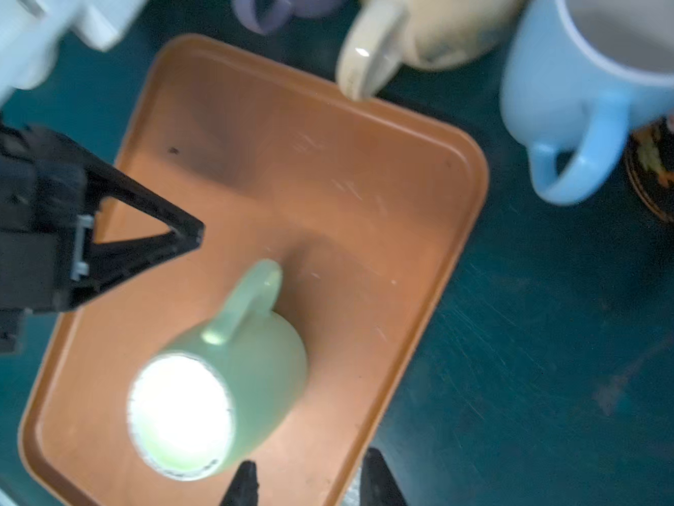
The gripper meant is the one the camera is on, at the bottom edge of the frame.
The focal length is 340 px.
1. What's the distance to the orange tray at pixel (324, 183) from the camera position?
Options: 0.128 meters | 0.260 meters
0.260 meters
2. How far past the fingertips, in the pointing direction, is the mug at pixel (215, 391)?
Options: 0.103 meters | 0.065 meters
0.065 meters
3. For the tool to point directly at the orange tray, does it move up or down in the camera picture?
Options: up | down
up
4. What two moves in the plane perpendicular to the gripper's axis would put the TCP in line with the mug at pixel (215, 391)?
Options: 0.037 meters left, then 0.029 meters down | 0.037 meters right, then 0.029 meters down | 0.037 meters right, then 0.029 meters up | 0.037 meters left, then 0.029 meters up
0.037 meters left, then 0.029 meters down
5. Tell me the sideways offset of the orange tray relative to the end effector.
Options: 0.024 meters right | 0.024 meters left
0.024 meters right
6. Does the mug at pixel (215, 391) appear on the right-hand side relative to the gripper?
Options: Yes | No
No
